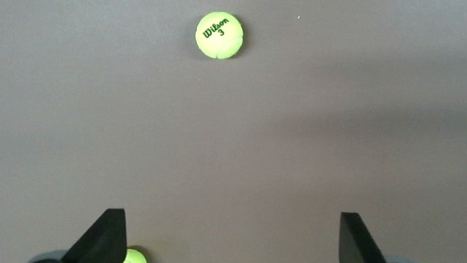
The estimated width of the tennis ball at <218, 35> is 0.066 m.
